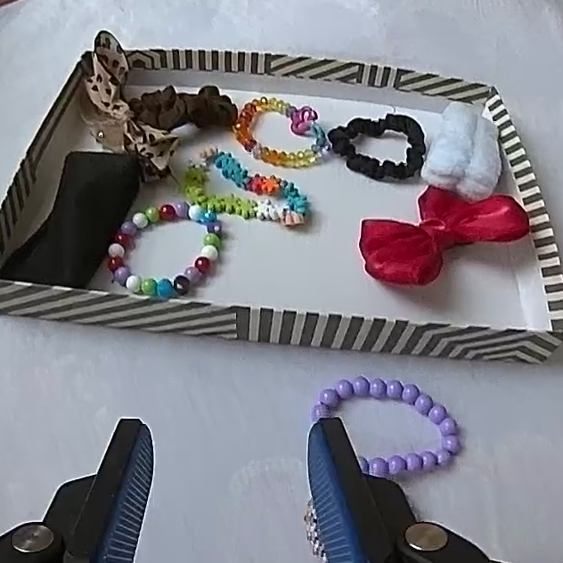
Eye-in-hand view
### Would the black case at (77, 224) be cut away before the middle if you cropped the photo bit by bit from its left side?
yes

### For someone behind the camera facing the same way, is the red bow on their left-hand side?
no

